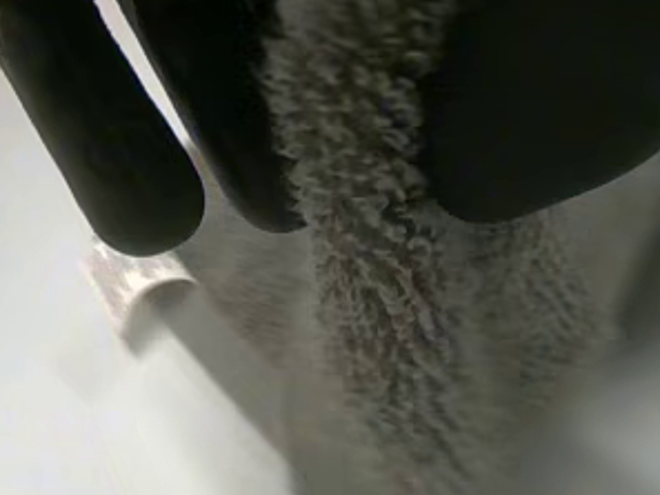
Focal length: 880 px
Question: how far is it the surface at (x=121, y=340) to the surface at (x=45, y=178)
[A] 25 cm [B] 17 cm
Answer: B

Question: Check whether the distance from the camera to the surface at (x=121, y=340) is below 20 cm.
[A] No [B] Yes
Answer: A

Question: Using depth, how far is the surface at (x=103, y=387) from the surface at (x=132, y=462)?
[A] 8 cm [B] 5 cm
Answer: B

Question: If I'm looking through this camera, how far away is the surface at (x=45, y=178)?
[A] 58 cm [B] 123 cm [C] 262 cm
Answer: A

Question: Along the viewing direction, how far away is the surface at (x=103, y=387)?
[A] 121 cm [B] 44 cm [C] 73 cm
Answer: B

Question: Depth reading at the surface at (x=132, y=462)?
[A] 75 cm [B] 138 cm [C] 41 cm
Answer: C

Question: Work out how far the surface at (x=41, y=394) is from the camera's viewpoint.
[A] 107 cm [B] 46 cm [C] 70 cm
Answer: B

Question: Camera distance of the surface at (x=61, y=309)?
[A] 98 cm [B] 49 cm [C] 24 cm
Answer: B

